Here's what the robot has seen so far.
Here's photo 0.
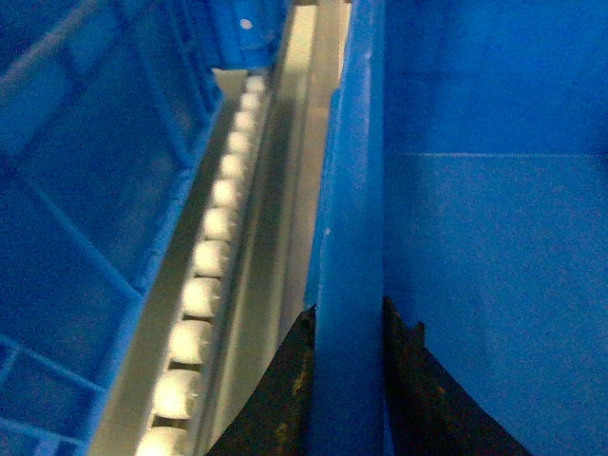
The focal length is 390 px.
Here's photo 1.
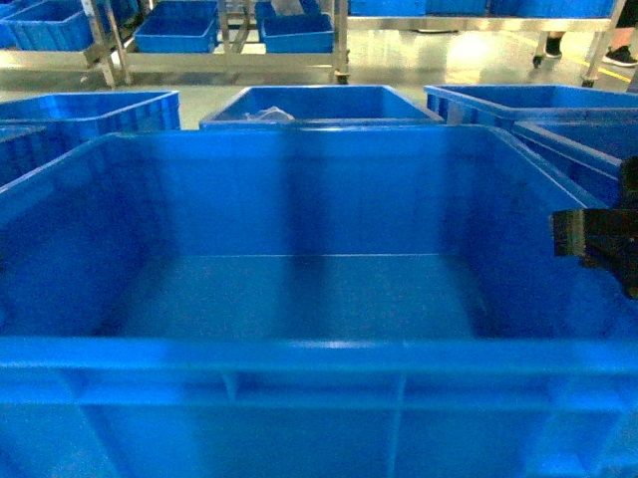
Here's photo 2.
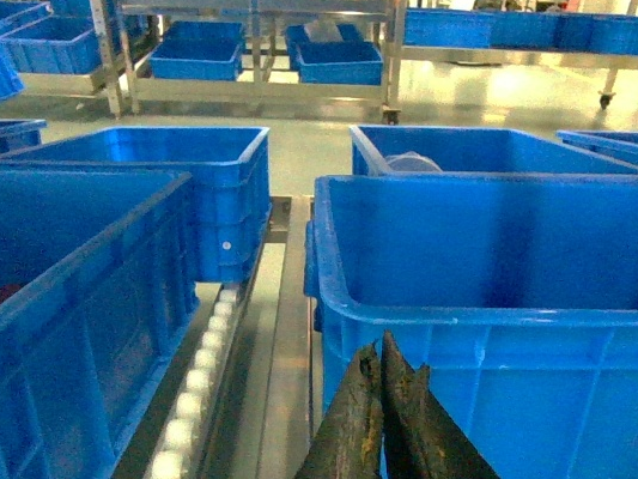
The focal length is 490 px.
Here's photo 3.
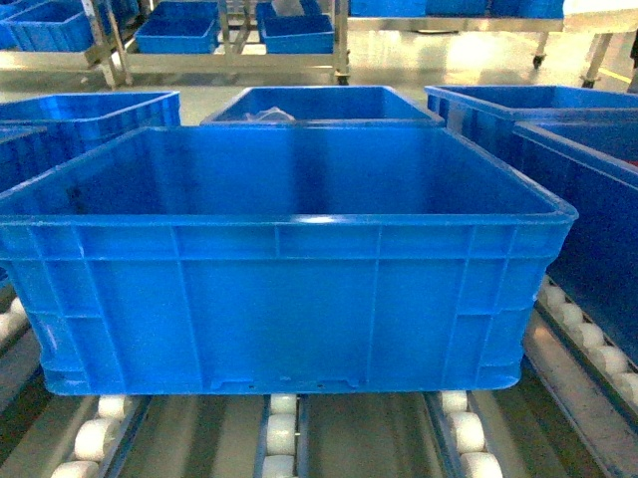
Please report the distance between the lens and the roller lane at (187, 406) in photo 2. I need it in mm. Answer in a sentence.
That's 427 mm.
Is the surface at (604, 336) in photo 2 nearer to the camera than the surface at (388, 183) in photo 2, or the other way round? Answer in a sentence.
The surface at (604, 336) in photo 2 sits closer.
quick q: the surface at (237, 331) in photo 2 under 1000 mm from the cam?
Yes
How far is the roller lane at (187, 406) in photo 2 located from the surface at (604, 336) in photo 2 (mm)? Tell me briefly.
Best guess: 339 mm.
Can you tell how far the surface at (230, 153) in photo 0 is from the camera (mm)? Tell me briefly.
Depth: 398 mm.
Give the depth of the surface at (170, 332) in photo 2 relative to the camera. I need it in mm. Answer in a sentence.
I'd estimate 504 mm.
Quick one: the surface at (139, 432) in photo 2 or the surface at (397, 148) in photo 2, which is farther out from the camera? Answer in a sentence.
The surface at (397, 148) in photo 2 sits farther back.
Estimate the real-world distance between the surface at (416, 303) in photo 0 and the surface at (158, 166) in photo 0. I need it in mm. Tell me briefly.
About 228 mm apart.
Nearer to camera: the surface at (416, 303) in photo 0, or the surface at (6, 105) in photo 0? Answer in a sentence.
The surface at (6, 105) in photo 0 is closer to the camera.
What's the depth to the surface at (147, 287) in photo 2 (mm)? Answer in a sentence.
The camera is 441 mm from the surface at (147, 287) in photo 2.
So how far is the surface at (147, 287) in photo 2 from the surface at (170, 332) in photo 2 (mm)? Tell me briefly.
83 mm or so.
